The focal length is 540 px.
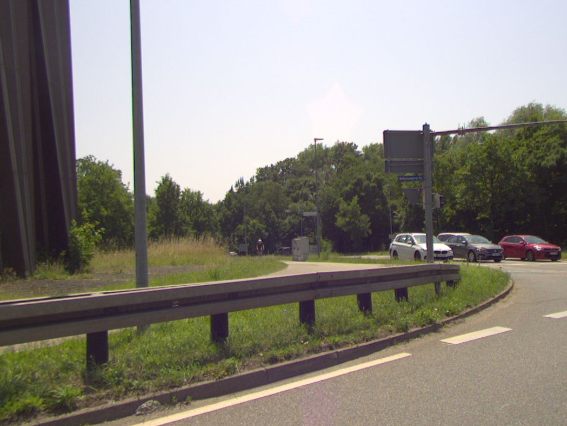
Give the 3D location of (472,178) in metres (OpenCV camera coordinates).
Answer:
(17.90, -3.07, 50.66)

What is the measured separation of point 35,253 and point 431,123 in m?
15.2

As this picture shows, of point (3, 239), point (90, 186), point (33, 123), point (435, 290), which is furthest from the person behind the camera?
point (90, 186)

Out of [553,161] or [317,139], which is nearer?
[317,139]

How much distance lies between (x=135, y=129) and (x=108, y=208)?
67031 mm

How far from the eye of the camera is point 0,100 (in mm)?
15460

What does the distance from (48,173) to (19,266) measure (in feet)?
10.8

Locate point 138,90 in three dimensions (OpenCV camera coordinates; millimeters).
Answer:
(-1758, -1429, 6558)

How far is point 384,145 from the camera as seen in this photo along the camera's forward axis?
847 inches

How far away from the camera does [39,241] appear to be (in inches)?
692

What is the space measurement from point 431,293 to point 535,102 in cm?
6682

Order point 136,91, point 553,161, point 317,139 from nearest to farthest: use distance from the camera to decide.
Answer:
point 136,91, point 317,139, point 553,161

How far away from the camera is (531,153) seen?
5397cm

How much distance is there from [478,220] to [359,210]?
1817cm

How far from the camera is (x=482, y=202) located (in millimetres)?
52832

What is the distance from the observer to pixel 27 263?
51.2ft

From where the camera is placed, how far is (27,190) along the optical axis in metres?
15.9

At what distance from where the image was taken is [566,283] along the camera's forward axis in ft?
44.2

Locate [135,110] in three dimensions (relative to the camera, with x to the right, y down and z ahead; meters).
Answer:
(-1.78, -1.19, 6.51)

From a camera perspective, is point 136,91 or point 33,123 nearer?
point 136,91

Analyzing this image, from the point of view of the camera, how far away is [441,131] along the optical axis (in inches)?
842

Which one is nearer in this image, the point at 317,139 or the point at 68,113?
the point at 68,113

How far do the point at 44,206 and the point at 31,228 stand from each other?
0.82 meters
